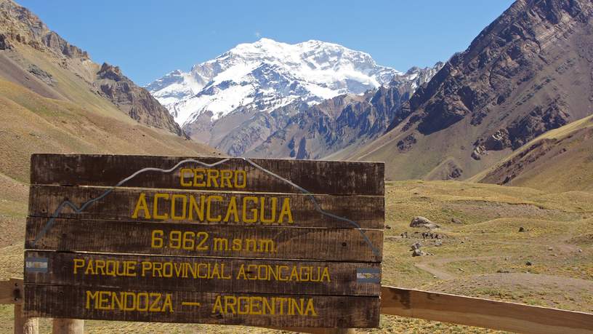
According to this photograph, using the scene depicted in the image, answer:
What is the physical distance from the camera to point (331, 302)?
609 cm

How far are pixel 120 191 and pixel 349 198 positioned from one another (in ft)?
8.36

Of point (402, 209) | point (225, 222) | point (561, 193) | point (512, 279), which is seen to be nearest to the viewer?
point (225, 222)

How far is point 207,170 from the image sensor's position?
242 inches

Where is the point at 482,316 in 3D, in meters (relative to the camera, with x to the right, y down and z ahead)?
(2.15, 1.71, 6.36)

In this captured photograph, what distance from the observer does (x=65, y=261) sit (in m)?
6.18

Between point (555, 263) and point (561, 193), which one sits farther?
point (561, 193)

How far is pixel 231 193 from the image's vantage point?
6.10 metres

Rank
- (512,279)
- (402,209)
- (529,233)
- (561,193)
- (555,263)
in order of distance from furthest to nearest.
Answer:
(561,193)
(402,209)
(529,233)
(555,263)
(512,279)

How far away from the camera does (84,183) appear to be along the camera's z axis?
6.20m

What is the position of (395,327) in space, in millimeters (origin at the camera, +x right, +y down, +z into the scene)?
(2407, 3897, 13414)

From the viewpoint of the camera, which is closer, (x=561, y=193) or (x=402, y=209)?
(x=402, y=209)

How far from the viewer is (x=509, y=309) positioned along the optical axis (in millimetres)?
6305

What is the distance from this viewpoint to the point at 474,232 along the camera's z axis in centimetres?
4844

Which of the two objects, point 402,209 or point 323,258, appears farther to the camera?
point 402,209

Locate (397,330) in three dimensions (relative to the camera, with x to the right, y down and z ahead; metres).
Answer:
(2.40, 3.90, 13.18)

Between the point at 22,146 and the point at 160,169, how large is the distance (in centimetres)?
7139

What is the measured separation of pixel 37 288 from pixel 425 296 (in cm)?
442

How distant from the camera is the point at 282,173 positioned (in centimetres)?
613

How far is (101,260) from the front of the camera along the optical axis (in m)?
6.14

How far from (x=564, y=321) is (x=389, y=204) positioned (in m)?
59.9

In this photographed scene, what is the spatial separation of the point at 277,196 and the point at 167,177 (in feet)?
4.11

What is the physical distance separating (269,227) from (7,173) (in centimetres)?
6456
